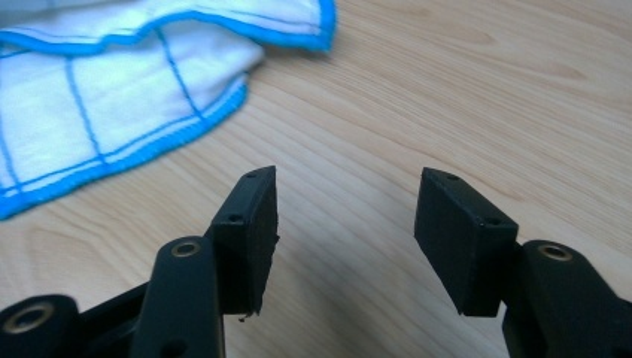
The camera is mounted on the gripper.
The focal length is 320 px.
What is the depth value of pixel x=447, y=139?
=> 6 inches from the camera.
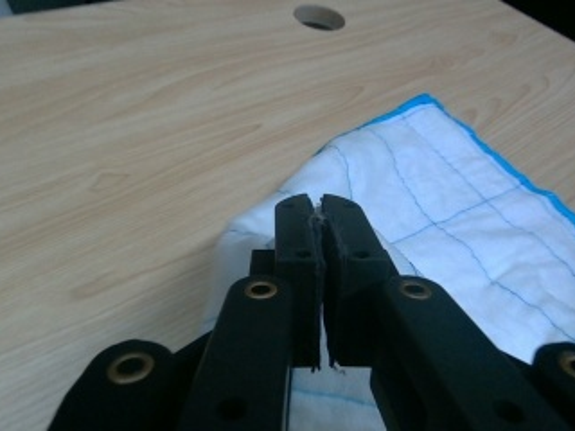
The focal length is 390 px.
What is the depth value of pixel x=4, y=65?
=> 10 inches from the camera.
